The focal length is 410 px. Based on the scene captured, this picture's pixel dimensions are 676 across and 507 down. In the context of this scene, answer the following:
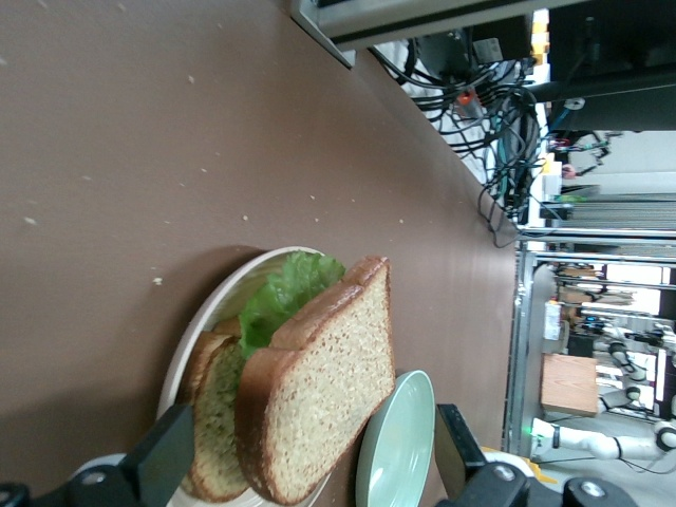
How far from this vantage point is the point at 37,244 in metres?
0.166

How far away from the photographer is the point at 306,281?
0.896 feet

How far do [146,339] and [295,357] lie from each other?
0.079m

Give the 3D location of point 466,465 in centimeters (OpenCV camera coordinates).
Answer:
(3.5, 5.7, 11.2)

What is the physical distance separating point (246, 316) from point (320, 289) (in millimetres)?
63

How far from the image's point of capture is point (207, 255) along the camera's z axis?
0.243m

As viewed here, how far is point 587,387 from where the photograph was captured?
9.372 feet

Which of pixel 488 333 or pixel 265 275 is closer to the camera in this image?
pixel 265 275

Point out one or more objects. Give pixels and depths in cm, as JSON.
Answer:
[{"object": "sandwich", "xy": [329, 390], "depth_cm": 22.6}]

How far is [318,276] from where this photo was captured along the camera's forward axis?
11.22 inches

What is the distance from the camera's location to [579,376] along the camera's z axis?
9.581 feet

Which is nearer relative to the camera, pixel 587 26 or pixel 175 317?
pixel 175 317

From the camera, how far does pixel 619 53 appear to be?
808 millimetres

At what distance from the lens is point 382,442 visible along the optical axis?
47.4cm

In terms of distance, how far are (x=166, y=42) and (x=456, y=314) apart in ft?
2.168

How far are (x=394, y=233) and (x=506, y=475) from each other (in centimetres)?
39.1

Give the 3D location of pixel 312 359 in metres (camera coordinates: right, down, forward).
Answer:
(-0.015, 0.052, 0.209)

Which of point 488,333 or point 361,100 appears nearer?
point 361,100
